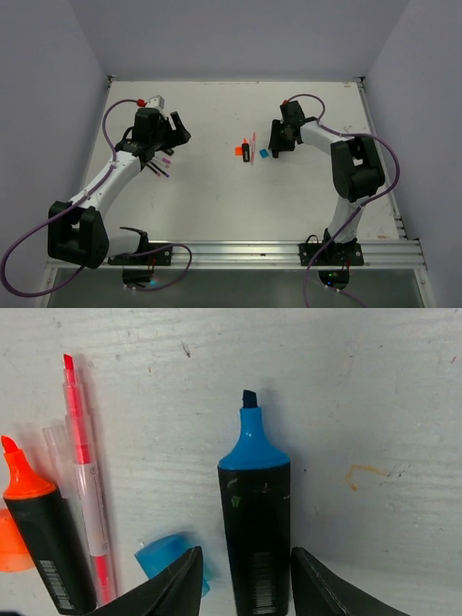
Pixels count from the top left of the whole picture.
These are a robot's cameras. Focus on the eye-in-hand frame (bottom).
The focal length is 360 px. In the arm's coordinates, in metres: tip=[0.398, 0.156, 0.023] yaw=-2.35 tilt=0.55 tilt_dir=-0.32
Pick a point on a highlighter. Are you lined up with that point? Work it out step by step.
Highlighter: at (43, 527)
Where the gripper would land: (245, 539)
Offset right in the image ≈ -0.097 m
Offset up in the image ≈ -0.004 m
Image right, in the arm's axes = (cos(yaw), sin(yaw)) = (cos(-2.35), sin(-2.35)) = (-0.703, -0.711)
Image up, in the arm's axes = (-sin(yaw), cos(yaw)) = (0.711, -0.703)
Move = offset right * image right + offset up * image up = -0.097 * (-0.703, -0.711) + (-0.004) * (0.711, -0.703) = (0.065, 0.072) m
Goal = tip + move = (0.398, 0.156) + (0.065, 0.072) = (0.463, 0.228) m
Distance to move = sqrt(0.065^2 + 0.072^2) = 0.097 m
Lined up (within 0.02 m)? 0.097 >= 0.02, so no
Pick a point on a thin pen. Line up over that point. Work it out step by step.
Thin pen: at (87, 491)
Where the gripper would land: (245, 539)
Offset right in the image ≈ -0.074 m
Offset up in the image ≈ 0.014 m
Image right, in the arm's axes = (cos(yaw), sin(yaw)) = (cos(-2.35), sin(-2.35)) = (-0.703, -0.711)
Image up, in the arm's axes = (-sin(yaw), cos(yaw)) = (0.711, -0.703)
Move = offset right * image right + offset up * image up = -0.074 * (-0.703, -0.711) + 0.014 * (0.711, -0.703) = (0.062, 0.043) m
Goal = tip + move = (0.398, 0.156) + (0.062, 0.043) = (0.460, 0.199) m
Distance to move = sqrt(0.062^2 + 0.043^2) = 0.075 m
Lined up before moving (within 0.02 m)? 0.075 >= 0.02, so no
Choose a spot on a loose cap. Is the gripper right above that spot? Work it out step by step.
Loose cap: at (3, 539)
Where the gripper would land: (245, 539)
Offset right in the image ≈ -0.128 m
Offset up in the image ≈ -0.017 m
Image right, in the arm's axes = (cos(yaw), sin(yaw)) = (cos(-2.35), sin(-2.35)) = (-0.703, -0.711)
Image up, in the arm's axes = (-sin(yaw), cos(yaw)) = (0.711, -0.703)
Move = offset right * image right + offset up * image up = -0.128 * (-0.703, -0.711) + (-0.017) * (0.711, -0.703) = (0.078, 0.103) m
Goal = tip + move = (0.398, 0.156) + (0.078, 0.103) = (0.476, 0.259) m
Distance to move = sqrt(0.078^2 + 0.103^2) = 0.129 m
Lined up (within 0.02 m)? 0.129 >= 0.02, so no
